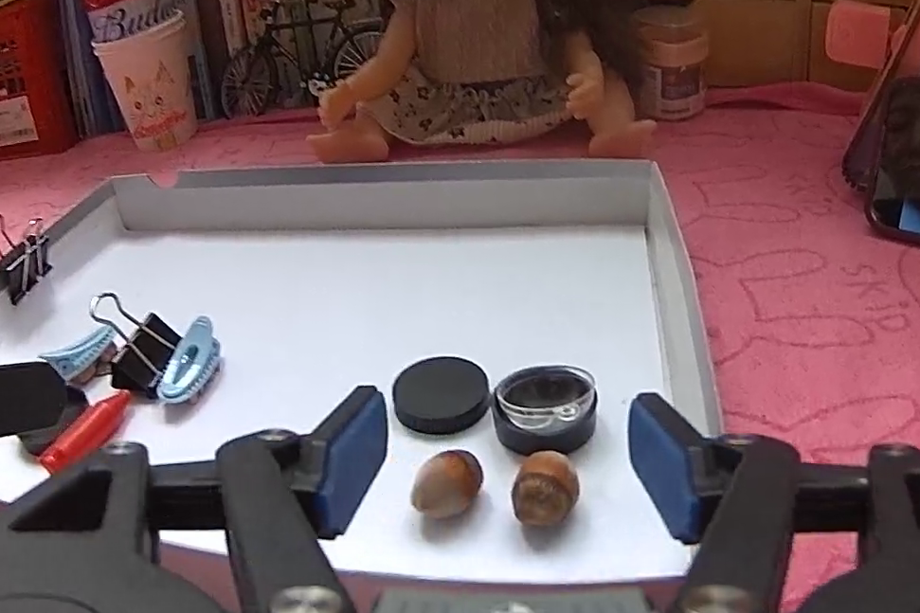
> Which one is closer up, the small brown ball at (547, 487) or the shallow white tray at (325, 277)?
small brown ball
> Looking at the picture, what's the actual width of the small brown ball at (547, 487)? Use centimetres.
1.8
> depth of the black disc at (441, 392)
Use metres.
0.235
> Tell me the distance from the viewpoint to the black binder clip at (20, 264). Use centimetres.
27.8
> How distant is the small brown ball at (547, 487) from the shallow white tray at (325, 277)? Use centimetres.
17.0
